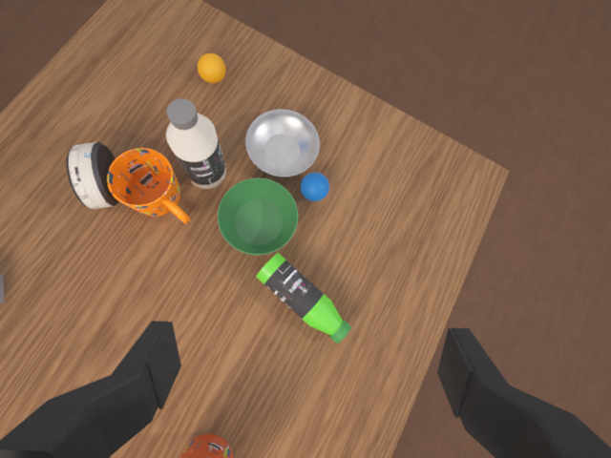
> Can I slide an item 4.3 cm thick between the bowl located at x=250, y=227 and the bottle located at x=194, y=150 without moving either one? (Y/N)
N
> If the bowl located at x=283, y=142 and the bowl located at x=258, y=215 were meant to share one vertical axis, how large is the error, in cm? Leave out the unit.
12.3
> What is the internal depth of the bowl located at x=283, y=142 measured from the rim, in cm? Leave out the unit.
2.5
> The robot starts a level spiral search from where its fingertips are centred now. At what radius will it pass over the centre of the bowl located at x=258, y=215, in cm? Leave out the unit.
14.3
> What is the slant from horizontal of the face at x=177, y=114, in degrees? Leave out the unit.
0
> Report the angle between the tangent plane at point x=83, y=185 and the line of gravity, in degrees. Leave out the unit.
52
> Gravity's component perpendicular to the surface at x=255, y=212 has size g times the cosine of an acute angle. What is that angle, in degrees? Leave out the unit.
0
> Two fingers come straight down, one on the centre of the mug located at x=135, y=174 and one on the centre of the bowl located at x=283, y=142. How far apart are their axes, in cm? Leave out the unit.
20.0
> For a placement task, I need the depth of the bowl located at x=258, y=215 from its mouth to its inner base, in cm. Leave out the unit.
3.5
